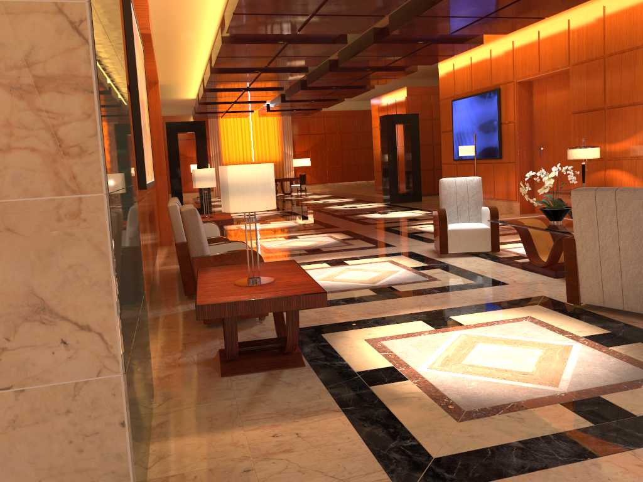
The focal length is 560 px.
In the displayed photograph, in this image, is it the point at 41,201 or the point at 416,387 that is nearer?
the point at 41,201

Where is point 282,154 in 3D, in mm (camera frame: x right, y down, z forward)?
(-1863, -3042, 26416)

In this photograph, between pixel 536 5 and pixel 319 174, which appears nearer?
pixel 536 5

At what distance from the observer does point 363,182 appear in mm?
27677

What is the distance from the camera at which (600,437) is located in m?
2.42

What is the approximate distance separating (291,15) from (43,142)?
6422 mm

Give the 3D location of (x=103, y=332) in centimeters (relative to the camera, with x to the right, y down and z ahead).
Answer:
(-71, 37, 181)

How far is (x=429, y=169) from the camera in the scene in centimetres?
1803

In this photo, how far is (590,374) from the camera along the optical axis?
3100mm

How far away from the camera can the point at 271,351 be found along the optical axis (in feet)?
12.0

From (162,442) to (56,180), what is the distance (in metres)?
1.45

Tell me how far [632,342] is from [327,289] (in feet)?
9.05

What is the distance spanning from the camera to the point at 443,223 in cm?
688

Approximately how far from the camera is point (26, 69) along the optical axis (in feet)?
5.55

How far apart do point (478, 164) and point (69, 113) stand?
11.7m

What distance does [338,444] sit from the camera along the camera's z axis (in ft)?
8.15

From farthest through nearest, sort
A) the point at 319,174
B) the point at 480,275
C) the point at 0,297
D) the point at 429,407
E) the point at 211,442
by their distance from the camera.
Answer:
the point at 319,174
the point at 480,275
the point at 429,407
the point at 211,442
the point at 0,297

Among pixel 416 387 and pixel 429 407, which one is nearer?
pixel 429 407

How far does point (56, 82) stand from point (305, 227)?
9.39 m

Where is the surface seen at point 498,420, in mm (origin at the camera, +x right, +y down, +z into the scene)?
(833, 952, 2621)

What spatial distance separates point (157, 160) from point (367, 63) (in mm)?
4914

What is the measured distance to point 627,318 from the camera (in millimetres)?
4067

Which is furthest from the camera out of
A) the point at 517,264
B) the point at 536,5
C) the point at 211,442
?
the point at 536,5
